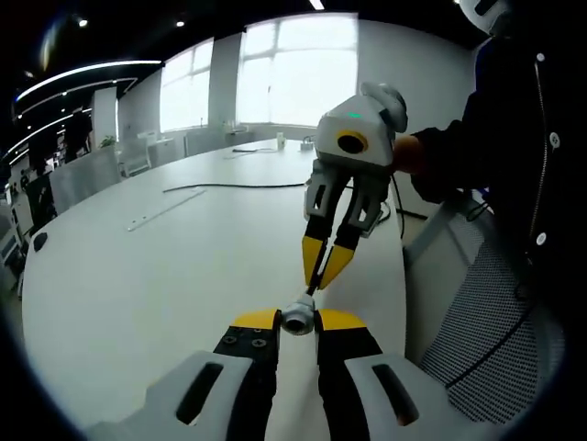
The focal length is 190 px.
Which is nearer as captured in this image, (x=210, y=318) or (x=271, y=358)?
(x=271, y=358)

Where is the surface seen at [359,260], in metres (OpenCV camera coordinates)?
(0.111, 0.069, 0.327)

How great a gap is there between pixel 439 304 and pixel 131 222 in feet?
2.185

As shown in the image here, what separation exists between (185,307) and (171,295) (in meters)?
0.033

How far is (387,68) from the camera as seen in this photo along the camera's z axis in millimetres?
1606

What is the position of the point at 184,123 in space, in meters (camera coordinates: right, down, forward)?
(-2.402, -2.101, 3.269)

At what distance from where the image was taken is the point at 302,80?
7.127 feet

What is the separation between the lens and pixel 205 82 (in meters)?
2.705

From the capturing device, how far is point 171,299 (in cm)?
21.7

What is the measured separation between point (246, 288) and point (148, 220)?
0.348m

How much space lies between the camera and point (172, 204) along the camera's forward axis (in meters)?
0.473

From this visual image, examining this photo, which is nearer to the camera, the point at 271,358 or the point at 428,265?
the point at 271,358

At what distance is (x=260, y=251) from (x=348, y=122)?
0.853 ft

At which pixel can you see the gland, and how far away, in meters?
(298, 317), 0.112 meters

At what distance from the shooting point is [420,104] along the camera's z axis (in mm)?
1633

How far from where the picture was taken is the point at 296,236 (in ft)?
1.252

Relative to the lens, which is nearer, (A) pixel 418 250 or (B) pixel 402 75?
(A) pixel 418 250

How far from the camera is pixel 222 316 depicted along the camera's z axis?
211 millimetres
